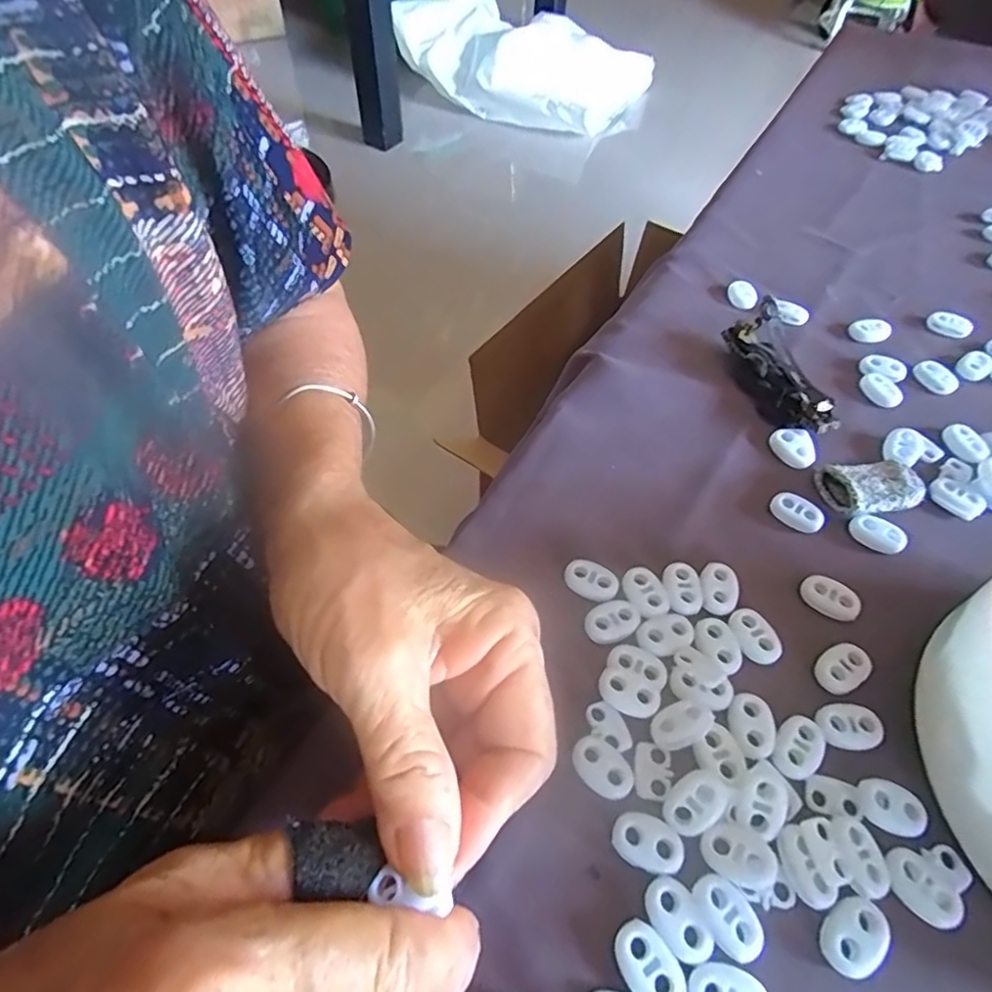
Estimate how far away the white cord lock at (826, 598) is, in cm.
24.3
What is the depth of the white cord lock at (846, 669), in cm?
22.5
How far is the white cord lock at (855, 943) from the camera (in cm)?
17.8
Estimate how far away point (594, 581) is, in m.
0.242
